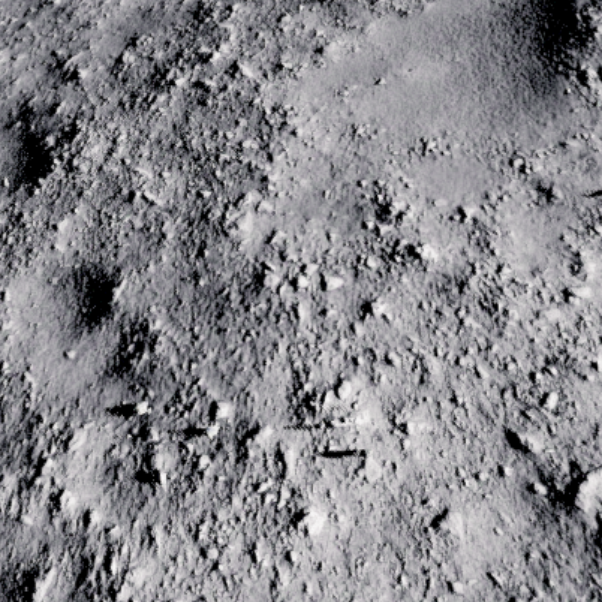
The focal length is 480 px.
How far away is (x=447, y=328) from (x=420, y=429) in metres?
0.44

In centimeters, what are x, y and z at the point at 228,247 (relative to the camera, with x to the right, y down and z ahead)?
(-37, -26, 235)

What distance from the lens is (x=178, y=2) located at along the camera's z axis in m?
3.74

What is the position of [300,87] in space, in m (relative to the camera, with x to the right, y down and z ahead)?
(-0.03, -1.23, 2.93)

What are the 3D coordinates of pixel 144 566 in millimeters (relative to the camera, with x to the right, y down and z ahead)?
(-566, 964, 1603)

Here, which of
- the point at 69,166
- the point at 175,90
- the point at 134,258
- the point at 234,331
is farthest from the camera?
the point at 175,90

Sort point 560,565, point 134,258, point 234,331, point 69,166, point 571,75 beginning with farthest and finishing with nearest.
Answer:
1. point 69,166
2. point 571,75
3. point 134,258
4. point 234,331
5. point 560,565

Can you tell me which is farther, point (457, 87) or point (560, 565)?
point (457, 87)

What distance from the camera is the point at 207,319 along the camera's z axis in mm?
2135

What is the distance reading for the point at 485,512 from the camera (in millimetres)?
1660

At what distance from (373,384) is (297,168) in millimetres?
1247

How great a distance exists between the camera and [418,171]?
2462 mm

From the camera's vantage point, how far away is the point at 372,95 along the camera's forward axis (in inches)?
110

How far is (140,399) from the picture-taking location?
1.95 m

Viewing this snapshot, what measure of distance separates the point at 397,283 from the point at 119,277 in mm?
1341

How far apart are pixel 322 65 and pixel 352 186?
1011 millimetres

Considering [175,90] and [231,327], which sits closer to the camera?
[231,327]

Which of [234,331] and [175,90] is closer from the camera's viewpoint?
[234,331]

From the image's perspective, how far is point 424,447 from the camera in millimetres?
1784

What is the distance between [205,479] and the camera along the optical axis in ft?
5.76

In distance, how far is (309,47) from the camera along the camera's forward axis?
313 cm

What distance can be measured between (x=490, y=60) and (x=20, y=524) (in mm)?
3188

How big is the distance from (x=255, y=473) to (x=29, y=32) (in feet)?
14.0
